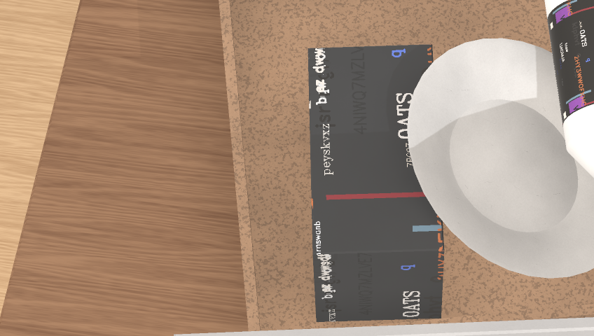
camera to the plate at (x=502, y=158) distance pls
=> About 1.24 meters from the camera.
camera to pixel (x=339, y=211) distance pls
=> About 1.20 meters from the camera.
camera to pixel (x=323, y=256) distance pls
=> About 1.19 meters from the camera.
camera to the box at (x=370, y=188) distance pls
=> About 1.21 meters from the camera.
